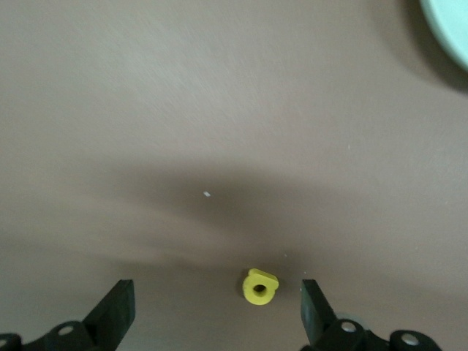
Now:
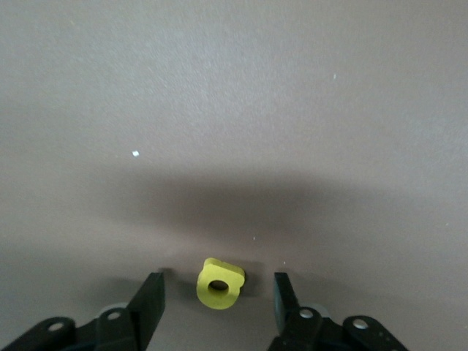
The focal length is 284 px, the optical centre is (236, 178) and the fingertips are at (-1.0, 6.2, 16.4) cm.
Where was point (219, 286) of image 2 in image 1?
[259, 289]
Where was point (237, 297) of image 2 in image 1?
[272, 297]
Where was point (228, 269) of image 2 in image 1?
[267, 277]
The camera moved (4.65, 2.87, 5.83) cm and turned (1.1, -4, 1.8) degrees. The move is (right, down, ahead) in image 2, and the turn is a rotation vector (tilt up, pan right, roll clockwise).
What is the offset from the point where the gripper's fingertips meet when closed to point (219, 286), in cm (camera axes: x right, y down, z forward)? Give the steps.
Same point in image 1: (259, 289)
Lens distortion: small
With the camera's turn undone = (259, 289) rotated by (-1.1, 4, -1.8) degrees = (283, 295)
Shift in x = 283 - 219 = 64 px
Pixels from centre = 283 - 236 = 47 px
Depth = (focal length * move right - pixels from centre * move ahead) / shift = (284 * 4.65 - 47 * 5.83) / 64 = (1320.6 - 274.01) / 64 = 1046.59 / 64 = 16.4 cm
Right of the camera = (x - centre x) * depth / focal length = (219 - 236) * 16.4 / 284 = -1.0 cm
Down from the camera = (y - centre y) * depth / focal length = (286 - 178) * 16.4 / 284 = 6.2 cm
Offset = (right, down, depth) - fingertips = (-1.0, 6.2, 16.4) - (-1.0, 6.2, 16.4) = (0.0, 0.0, 0.0) cm
Between the fingers? yes
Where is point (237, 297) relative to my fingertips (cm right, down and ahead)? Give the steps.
Same point in image 1: (272, 297)
Lens distortion: small
With the camera's turn undone = (272, 297) rotated by (-1.1, 4, -1.8) degrees = (297, 303)
Shift in x = 297 - 237 = 60 px
Pixels from centre = 297 - 236 = 61 px
Depth = (focal length * move right - pixels from centre * move ahead) / shift = (284 * 4.65 - 61 * 5.83) / 60 = (1320.6 - 355.63) / 60 = 964.97 / 60 = 16.1 cm
Right of the camera = (x - centre x) * depth / focal length = (237 - 236) * 16.1 / 284 = 0.1 cm
Down from the camera = (y - centre y) * depth / focal length = (297 - 178) * 16.1 / 284 = 6.7 cm
Offset = (right, down, depth) - fingertips = (0.1, 6.7, 16.1) - (-1.0, 6.2, 16.4) = (1.1, 0.5, -0.3) cm
Between the fingers? yes
